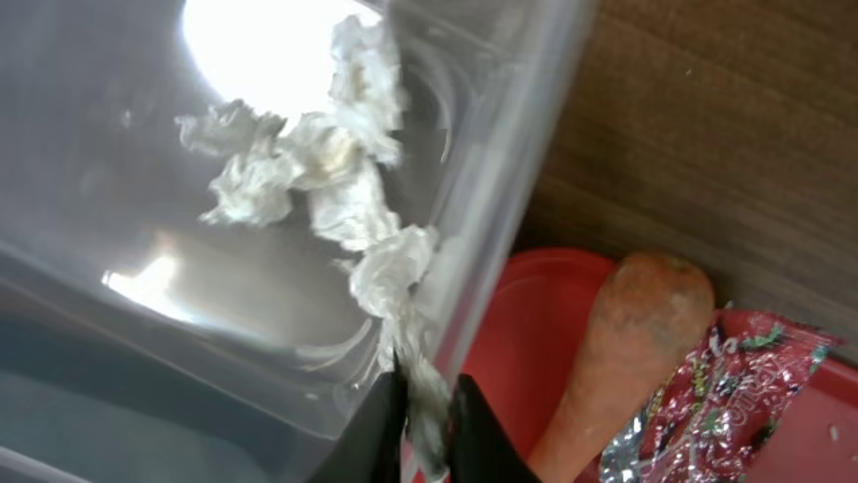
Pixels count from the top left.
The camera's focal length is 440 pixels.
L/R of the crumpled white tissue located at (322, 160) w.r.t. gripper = Left
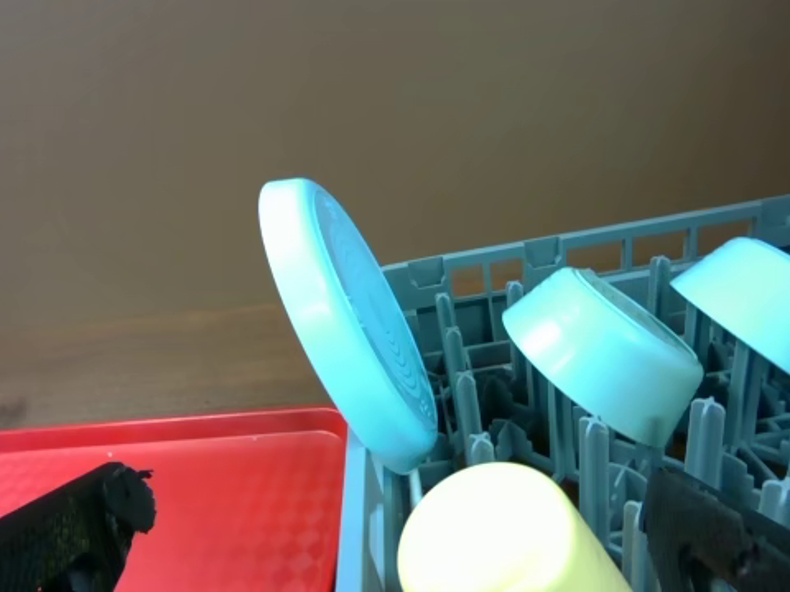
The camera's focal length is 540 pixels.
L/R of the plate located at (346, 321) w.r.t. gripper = Left
